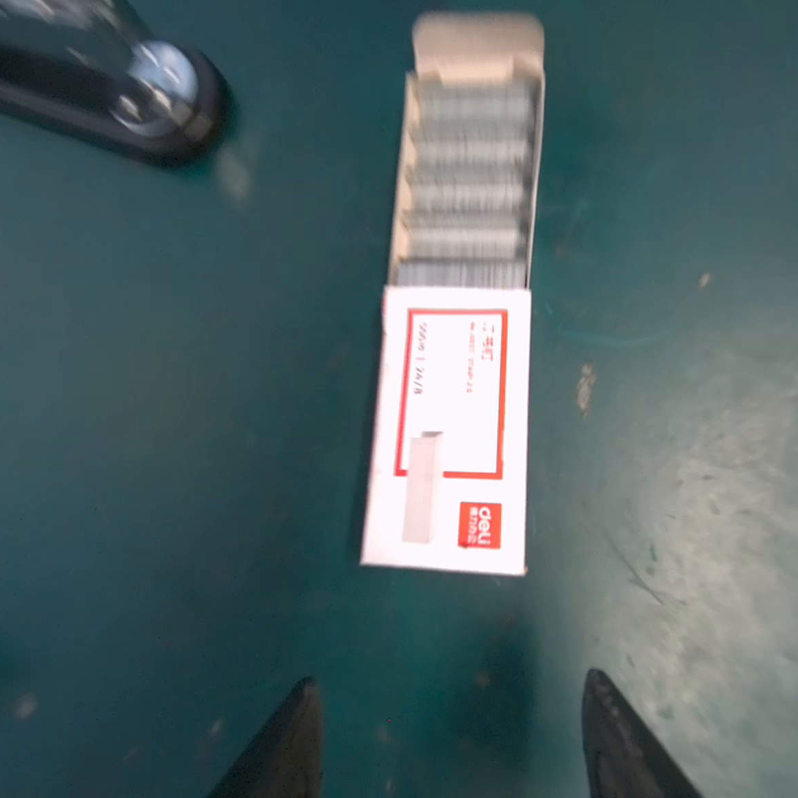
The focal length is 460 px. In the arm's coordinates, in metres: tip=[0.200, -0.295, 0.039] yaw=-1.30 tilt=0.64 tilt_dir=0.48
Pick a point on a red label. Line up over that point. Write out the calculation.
Red label: pixel (482, 515)
Going straight down, the gripper lands at: (462, 639)
Error right in the picture ≈ 0.007 m
Error up in the picture ≈ 0.031 m
Picture right, in the arm's axes = (cos(yaw), sin(yaw)) = (cos(-1.30), sin(-1.30)) = (0.267, -0.964)
Picture up, in the arm's axes = (-sin(yaw), cos(yaw)) = (0.964, 0.267)
Move = error right * picture right + error up * picture up = 0.007 * (0.267, -0.964) + 0.031 * (0.964, 0.267) = (0.032, 0.002) m
Goal = tip + move = (0.200, -0.295) + (0.032, 0.002) = (0.232, -0.293) m
Distance to move = sqrt(0.032^2 + 0.002^2) = 0.032 m
Lined up before the move (within 0.02 m)? 0.032 >= 0.02, so no
